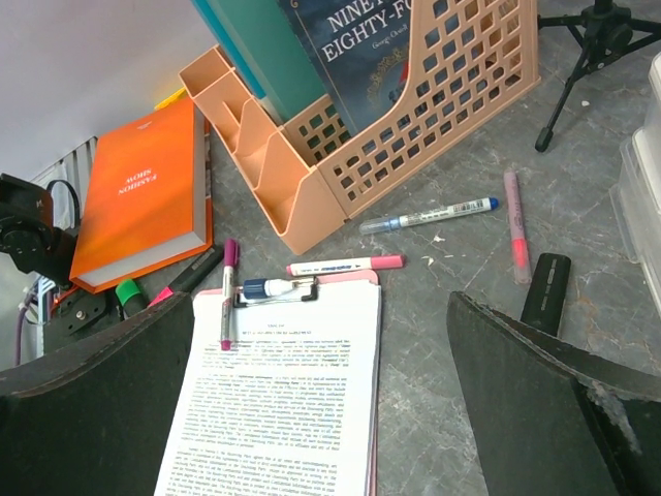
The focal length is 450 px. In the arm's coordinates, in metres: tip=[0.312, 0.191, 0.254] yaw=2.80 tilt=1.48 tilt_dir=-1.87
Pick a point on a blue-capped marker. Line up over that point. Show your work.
Blue-capped marker: at (385, 224)
Where the gripper would land: (436, 436)
Offset right in the image ≈ -0.022 m
Offset up in the image ≈ 0.201 m
Image right, in the arm's axes = (cos(yaw), sin(yaw)) = (cos(2.80), sin(2.80)) = (-0.942, 0.335)
Image up, in the arm's axes = (-sin(yaw), cos(yaw)) = (-0.335, -0.942)
Move = offset right × image right + offset up × image up = -0.022 × (-0.942, 0.335) + 0.201 × (-0.335, -0.942) = (-0.047, -0.197) m
Target = tip + move = (0.312, 0.191) + (-0.047, -0.197) = (0.265, -0.006) m
Distance to move = √((-0.047)² + (-0.197)²) = 0.203 m
Lined up already (within 0.02 m)? 0.203 ≥ 0.02, so no
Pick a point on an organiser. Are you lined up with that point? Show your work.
Organiser: at (318, 173)
Where the gripper would land: (436, 436)
Offset right in the image ≈ -0.066 m
Offset up in the image ≈ 0.221 m
Image right, in the arm's axes = (cos(yaw), sin(yaw)) = (cos(2.80), sin(2.80)) = (-0.942, 0.335)
Image up, in the arm's axes = (-sin(yaw), cos(yaw)) = (-0.335, -0.942)
Move = offset right × image right + offset up × image up = -0.066 × (-0.942, 0.335) + 0.221 × (-0.335, -0.942) = (-0.012, -0.230) m
Target = tip + move = (0.312, 0.191) + (-0.012, -0.230) = (0.300, -0.039) m
Distance to move = √((-0.012)² + (-0.230)²) = 0.230 m
Lined up (within 0.02 m)? 0.230 ≥ 0.02, so no
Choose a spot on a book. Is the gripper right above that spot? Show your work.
Book: at (145, 226)
Where the gripper would land: (436, 436)
Offset right in the image ≈ -0.308 m
Offset up in the image ≈ 0.250 m
Image right, in the arm's axes = (cos(yaw), sin(yaw)) = (cos(2.80), sin(2.80)) = (-0.942, 0.335)
Image up, in the arm's axes = (-sin(yaw), cos(yaw)) = (-0.335, -0.942)
Move = offset right × image right + offset up × image up = -0.308 × (-0.942, 0.335) + 0.250 × (-0.335, -0.942) = (0.206, -0.339) m
Target = tip + move = (0.312, 0.191) + (0.206, -0.339) = (0.518, -0.148) m
Distance to move = √(0.206² + (-0.339)²) = 0.397 m
Lined up (within 0.02 m)? 0.397 ≥ 0.02, so no
